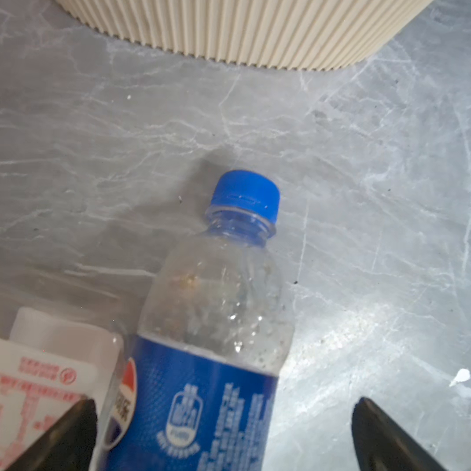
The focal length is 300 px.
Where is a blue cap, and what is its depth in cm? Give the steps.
Location: (246, 191)
Edges: (217, 184), (278, 202)
Apparent size = sqrt((278 - 217)^2 + (202 - 184)^2) = 64 px
Physical size ≈ 2.8 cm
Distance from the camera = focal length * physical size / apparent size = 300 * 2.8 / 64 = 13.1 cm
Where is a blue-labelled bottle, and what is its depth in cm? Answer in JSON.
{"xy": [187, 418], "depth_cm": 8.8}
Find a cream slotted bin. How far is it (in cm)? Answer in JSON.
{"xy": [266, 27], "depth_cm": 12.2}
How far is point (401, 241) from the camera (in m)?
0.16
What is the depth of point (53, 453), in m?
0.07
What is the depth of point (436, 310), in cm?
16.3
